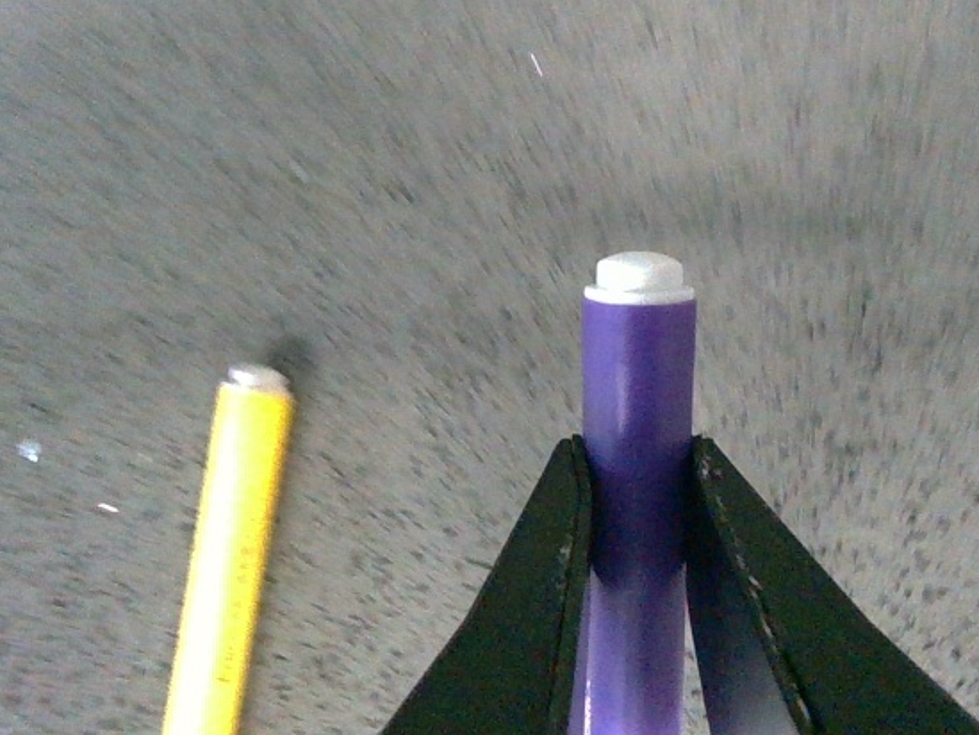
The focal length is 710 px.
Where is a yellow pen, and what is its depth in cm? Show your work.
Position in the image: (254, 400)
Opposite edges: (193, 547), (265, 558)
Span in the image = sqrt((265 - 193)^2 + (558 - 547)^2) = 73 px
Actual span: about 1.7 cm
Depth = focal length * actual span / span in the image = 710 * 1.7 / 73 = 16.5 cm
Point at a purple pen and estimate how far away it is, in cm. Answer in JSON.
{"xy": [639, 314], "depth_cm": 8.9}
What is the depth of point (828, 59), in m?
0.18
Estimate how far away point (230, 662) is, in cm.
17.1
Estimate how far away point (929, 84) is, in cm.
17.4
